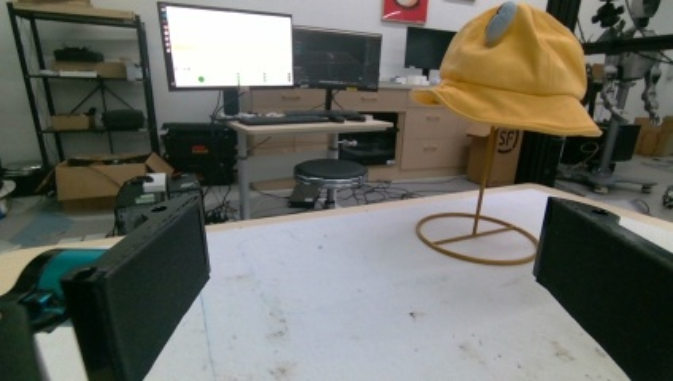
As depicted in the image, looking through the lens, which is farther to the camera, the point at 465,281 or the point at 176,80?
the point at 176,80

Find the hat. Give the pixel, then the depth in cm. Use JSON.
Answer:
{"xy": [511, 69], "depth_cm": 34.2}

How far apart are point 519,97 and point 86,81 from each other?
3207 millimetres

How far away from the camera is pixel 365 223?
1.658 ft

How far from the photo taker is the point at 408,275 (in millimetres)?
370

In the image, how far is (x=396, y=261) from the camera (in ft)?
1.31

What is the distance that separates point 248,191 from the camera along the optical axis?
1891 mm

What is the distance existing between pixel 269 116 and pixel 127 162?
1.29 meters

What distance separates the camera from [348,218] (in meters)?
0.52

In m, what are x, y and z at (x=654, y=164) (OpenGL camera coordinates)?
(3.736, 0.305, -4.023)

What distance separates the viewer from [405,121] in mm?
2990

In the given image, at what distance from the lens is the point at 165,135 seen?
258.6 cm

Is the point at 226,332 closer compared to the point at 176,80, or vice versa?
the point at 226,332

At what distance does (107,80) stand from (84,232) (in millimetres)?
1368

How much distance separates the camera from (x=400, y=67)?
11.311 ft

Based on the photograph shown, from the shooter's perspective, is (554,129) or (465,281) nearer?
(554,129)

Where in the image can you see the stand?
[484,183]

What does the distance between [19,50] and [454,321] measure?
9.734 ft

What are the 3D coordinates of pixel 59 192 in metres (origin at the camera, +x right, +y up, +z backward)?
(-1.695, -0.016, -2.089)
